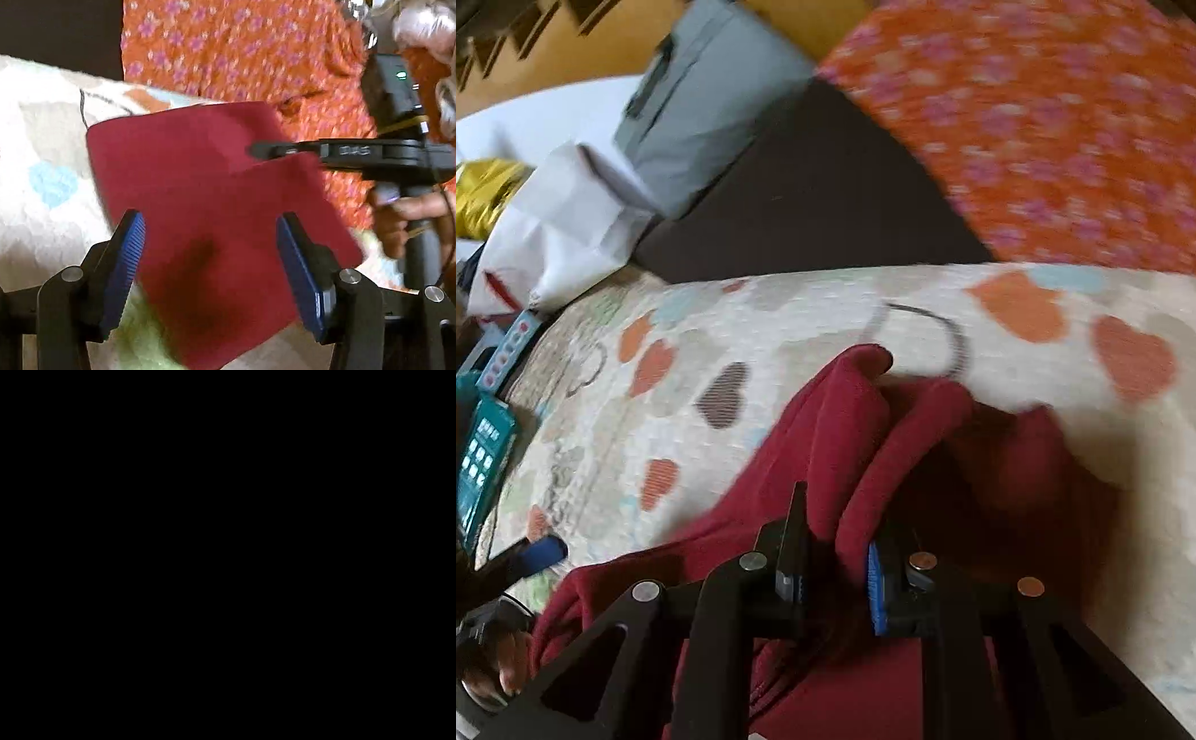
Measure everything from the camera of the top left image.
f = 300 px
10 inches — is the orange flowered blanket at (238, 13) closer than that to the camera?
no
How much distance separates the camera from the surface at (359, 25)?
29.5 inches
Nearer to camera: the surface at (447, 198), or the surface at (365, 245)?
the surface at (447, 198)
